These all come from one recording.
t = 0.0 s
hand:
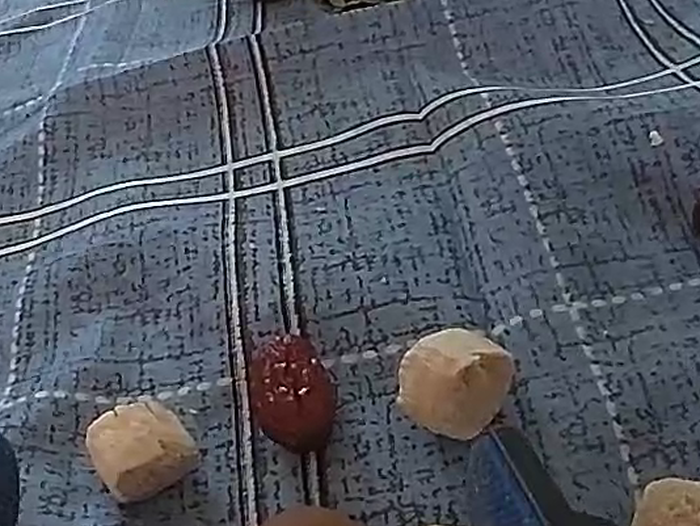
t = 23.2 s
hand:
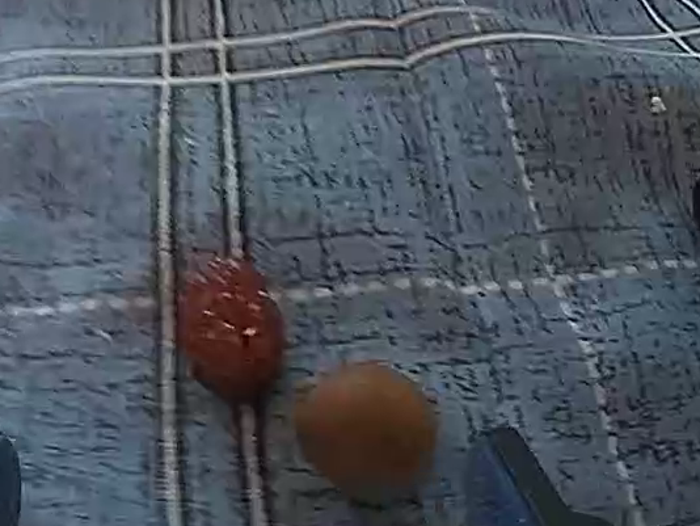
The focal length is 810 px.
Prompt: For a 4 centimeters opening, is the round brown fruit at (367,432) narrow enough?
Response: yes

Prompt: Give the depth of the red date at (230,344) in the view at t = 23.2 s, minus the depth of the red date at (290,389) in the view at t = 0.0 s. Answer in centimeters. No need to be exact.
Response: -3 centimeters

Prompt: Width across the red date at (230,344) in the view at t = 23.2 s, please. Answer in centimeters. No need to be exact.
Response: 2 centimeters

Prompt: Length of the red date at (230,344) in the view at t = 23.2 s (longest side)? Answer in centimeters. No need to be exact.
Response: 3 centimeters

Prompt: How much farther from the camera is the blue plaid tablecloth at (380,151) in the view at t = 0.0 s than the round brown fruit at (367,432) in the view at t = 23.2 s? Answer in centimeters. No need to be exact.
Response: 12 centimeters

